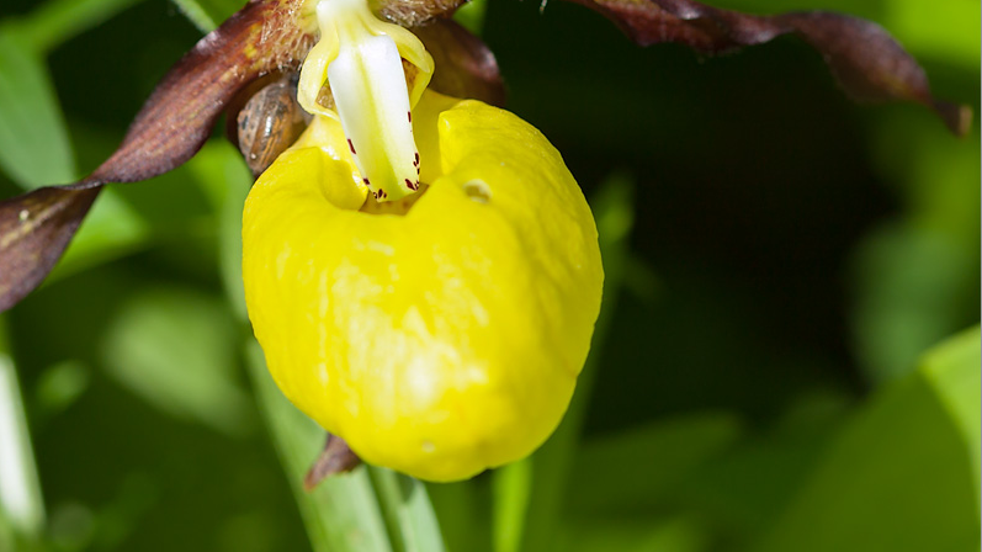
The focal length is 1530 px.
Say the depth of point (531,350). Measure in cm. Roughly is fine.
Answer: 10 cm.
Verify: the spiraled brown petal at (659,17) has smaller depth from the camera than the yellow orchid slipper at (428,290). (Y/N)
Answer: N.
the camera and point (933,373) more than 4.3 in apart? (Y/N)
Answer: Y.
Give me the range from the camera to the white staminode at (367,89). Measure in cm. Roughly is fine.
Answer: 12 cm.
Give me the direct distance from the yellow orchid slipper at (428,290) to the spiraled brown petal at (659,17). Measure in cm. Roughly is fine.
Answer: 4 cm.
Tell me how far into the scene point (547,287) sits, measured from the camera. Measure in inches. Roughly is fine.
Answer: 4 in.
